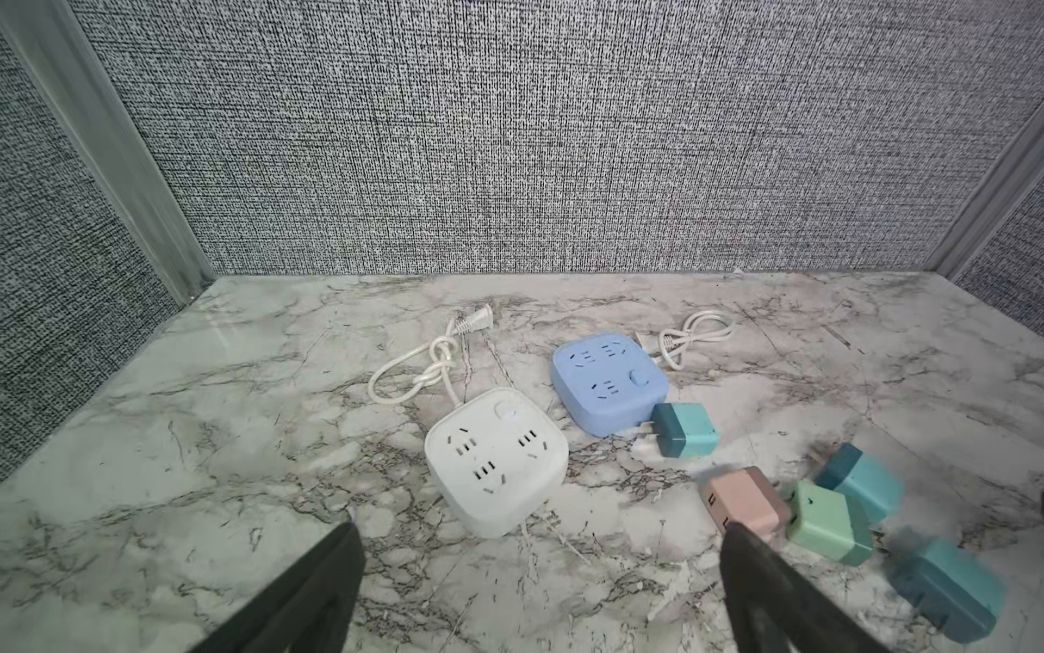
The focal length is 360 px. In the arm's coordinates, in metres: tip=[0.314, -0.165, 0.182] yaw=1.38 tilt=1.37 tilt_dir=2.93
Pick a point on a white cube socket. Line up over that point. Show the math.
White cube socket: pixel (496, 469)
Going straight down, the gripper lands: below the image
Error right in the image ≈ -0.018 m
Error up in the image ≈ 0.116 m
Image right, in the arm's axes = (cos(yaw), sin(yaw)) = (cos(1.38), sin(1.38)) = (0.190, 0.982)
Image up, in the arm's axes = (-sin(yaw), cos(yaw)) = (-0.982, 0.190)
Move = error right · image right + error up · image up = -0.018 · (0.190, 0.982) + 0.116 · (-0.982, 0.190) = (-0.117, 0.004) m
Target = tip + move = (0.314, -0.165) + (-0.117, 0.004) = (0.197, -0.161) m
Length of the move = √((-0.117)² + 0.004²) = 0.117 m
Lined up already (within 0.02 m)? 0.117 ≥ 0.02, so no
